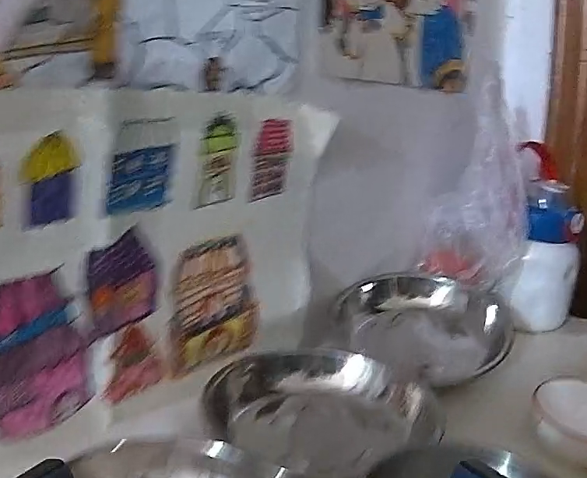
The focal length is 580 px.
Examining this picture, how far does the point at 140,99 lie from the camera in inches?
14.26

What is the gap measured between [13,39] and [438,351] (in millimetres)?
438

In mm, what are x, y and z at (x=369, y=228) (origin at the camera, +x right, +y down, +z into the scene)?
(74, -11, 572)

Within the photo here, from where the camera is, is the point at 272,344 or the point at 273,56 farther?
the point at 272,344

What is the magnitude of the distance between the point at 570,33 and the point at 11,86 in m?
0.61

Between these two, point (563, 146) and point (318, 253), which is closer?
point (318, 253)

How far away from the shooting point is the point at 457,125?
0.65 metres

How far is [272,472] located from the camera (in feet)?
1.08

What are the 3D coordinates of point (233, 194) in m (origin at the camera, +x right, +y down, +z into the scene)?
(-0.045, -0.034, 0.439)

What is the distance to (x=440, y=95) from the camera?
608mm

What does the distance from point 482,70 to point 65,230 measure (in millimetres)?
525

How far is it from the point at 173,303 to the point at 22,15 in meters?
0.23

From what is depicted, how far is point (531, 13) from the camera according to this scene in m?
0.66

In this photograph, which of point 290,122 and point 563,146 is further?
point 563,146

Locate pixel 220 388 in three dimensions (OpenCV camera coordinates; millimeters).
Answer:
(-51, 105, 399)

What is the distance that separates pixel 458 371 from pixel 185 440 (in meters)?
0.26

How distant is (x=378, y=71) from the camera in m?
0.53

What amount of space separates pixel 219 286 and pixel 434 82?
1.065ft

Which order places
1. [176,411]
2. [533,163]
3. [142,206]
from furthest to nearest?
[533,163] → [176,411] → [142,206]

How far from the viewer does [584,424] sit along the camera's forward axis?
39.8 centimetres

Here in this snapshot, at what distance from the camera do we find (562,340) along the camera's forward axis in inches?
22.90

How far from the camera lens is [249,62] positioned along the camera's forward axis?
0.42m

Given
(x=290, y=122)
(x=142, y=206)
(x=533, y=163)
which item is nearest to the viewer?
(x=142, y=206)
